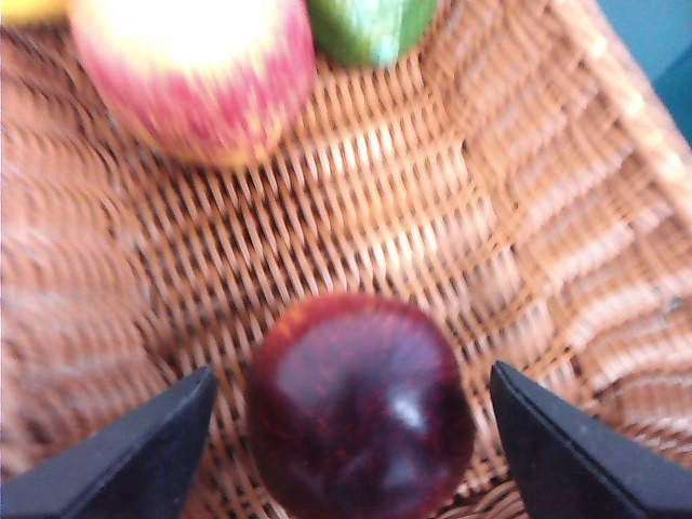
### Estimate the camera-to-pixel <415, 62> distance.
About 0.20 meters.

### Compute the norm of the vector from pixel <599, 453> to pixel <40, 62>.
About 0.21 meters.

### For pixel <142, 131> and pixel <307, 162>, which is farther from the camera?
Pixel <307, 162>.

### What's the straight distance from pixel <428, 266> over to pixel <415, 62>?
About 0.09 meters.

